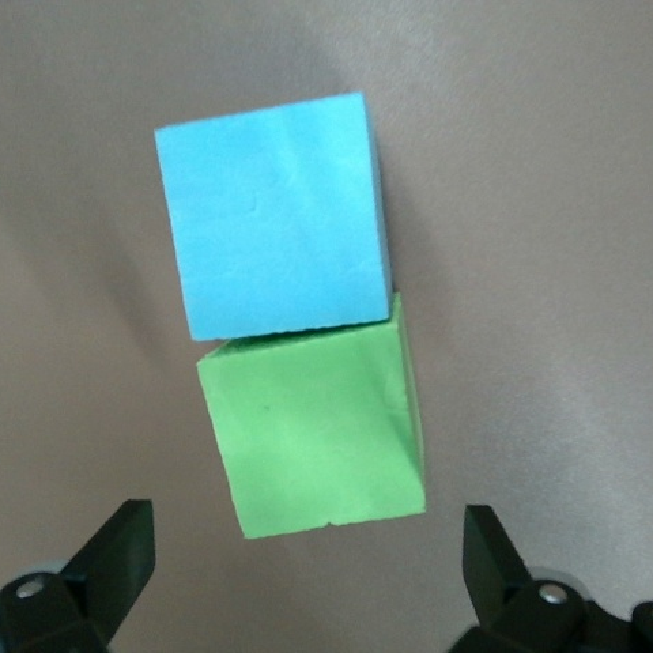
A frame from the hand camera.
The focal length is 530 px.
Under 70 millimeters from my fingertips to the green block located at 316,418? yes
